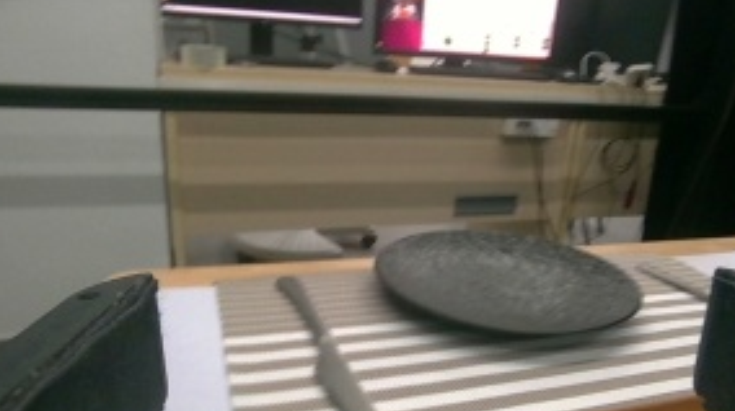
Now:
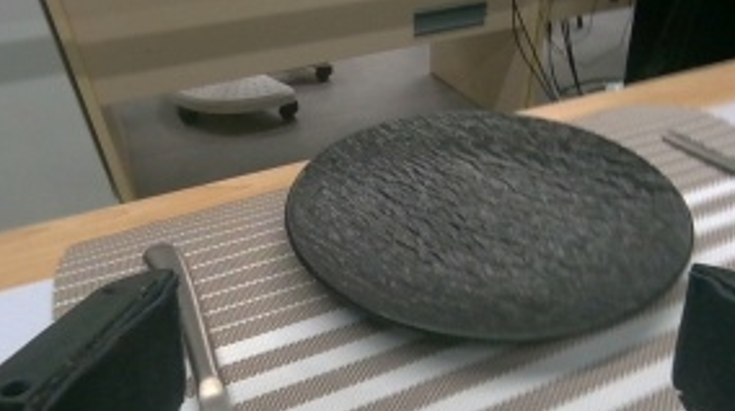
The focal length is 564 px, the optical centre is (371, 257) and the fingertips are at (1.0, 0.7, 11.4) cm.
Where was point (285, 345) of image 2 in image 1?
[371, 332]
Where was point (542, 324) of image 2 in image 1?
[543, 325]
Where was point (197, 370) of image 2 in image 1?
[318, 332]
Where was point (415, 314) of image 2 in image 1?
[462, 313]
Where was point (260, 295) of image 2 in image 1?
[355, 309]
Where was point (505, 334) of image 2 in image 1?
[519, 328]
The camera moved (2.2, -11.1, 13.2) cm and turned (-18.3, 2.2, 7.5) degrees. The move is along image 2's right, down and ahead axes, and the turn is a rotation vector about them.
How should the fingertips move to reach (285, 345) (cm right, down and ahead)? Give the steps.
In image 1: (371, 332)
Lens distortion: small
Without the rotation = (371, 332) rotated by (18.3, -2.2, -7.5) degrees = (347, 151)
Parallax in y = 151 − 345 = -194 px
Pixels from centre = 151 − 257 = -106 px
Depth = (focal length × move down − pixels from centre × move ahead) ÷ parallax = (564 × (-11.1) − (-106) × 13.2) ÷ (-194) = (-6260.4 − (-1399.2)) ÷ (-194) = -4861.2 ÷ (-194) = 25.1 cm
Right of the camera = (x − centre x) × depth ÷ focal length = (285 − 371) × 25.1 ÷ 564 = -3.8 cm
Down from the camera = (y − centre y) × depth ÷ focal length = (345 − 257) × 25.1 ÷ 564 = 3.9 cm
From the fingertips = (right, down, depth) − fingertips = (-3.8, 3.9, 25.1) − (1.0, 0.7, 11.4) = (-4.8, 3.2, 13.7) cm
If I closed now, would that point be between the fingertips? no
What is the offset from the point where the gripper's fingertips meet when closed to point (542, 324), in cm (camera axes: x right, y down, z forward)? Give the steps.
In image 1: (543, 325)
Lens distortion: small
Without the rotation = (543, 325) rotated by (18.3, -2.2, -7.5) degrees = (518, 122)
Parallax in y = 122 − 324 = -202 px
Pixels from centre = 122 − 257 = -135 px
Depth = (focal length × move down − pixels from centre × move ahead) ÷ parallax = (564 × (-11.1) − (-135) × 13.2) ÷ (-202) = (-6260.4 − (-1782)) ÷ (-202) = -4478.4 ÷ (-202) = 22.2 cm
Right of the camera = (x − centre x) × depth ÷ focal length = (542 − 371) × 22.2 ÷ 564 = 6.7 cm
Down from the camera = (y − centre y) × depth ÷ focal length = (324 − 257) × 22.2 ÷ 564 = 2.6 cm
From the fingertips = (right, down, depth) − fingertips = (6.7, 2.6, 22.2) − (1.0, 0.7, 11.4) = (5.7, 1.9, 10.8) cm
If I closed now, would that point be between the fingertips? no
